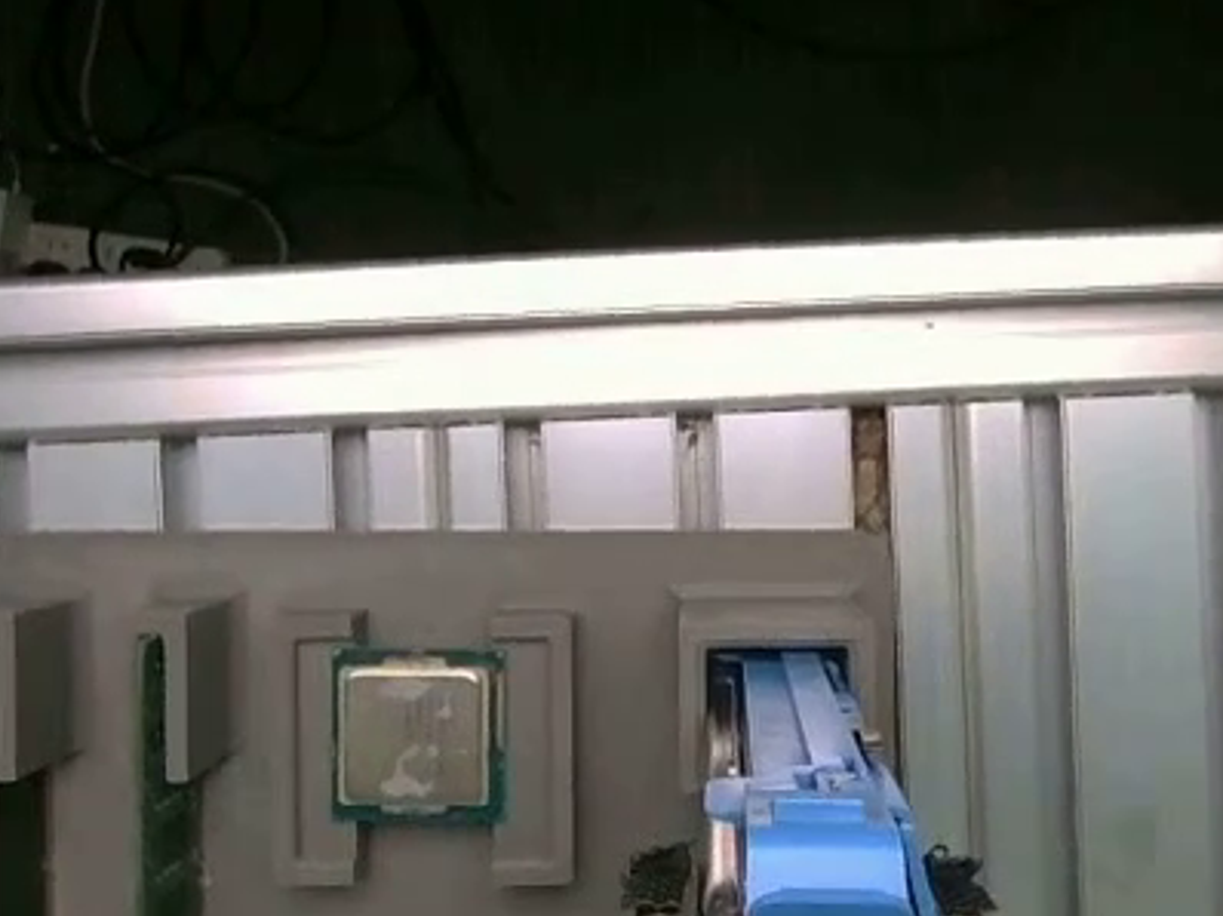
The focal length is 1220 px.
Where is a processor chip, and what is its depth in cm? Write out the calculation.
Location: (416, 733)
Opposite edges: (417, 653), (417, 819)
Apparent size = 819 - 653 = 166 px
Physical size ~ 3.5 cm
Depth = focal length * physical size / apparent size = 1220 * 3.5 / 166 = 25.7 cm
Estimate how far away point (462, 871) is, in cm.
26.8
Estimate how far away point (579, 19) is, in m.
1.091
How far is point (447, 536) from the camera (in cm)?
27.1
